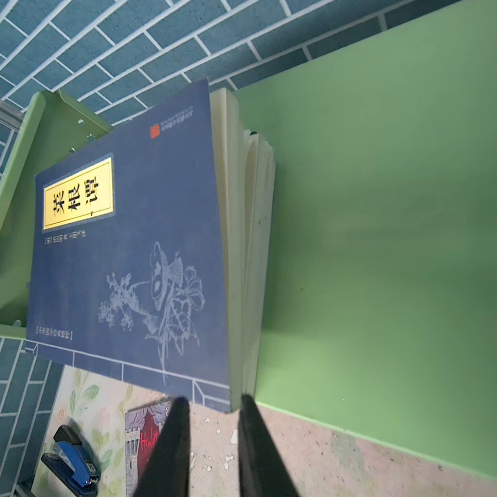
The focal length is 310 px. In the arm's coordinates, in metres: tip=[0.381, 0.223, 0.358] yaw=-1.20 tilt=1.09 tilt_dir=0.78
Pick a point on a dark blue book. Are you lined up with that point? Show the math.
Dark blue book: pixel (138, 302)
Spot straight below the gripper: (295, 411)
Offset right in the image ≈ -0.061 m
Offset up in the image ≈ 0.047 m
Image right, in the arm's axes = (cos(yaw), sin(yaw)) = (cos(-1.20), sin(-1.20)) = (0.362, -0.932)
Image up, in the arm's axes = (-sin(yaw), cos(yaw)) = (0.932, 0.362)
Move = offset right × image right + offset up × image up = -0.061 × (0.362, -0.932) + 0.047 × (0.932, 0.362) = (0.022, 0.074) m
New position = tip + move = (0.381, 0.223) + (0.022, 0.074) = (0.403, 0.297) m
Distance to move = √(0.022² + 0.074²) = 0.077 m
Lined up (within 0.02 m)? 0.077 ≥ 0.02, so no
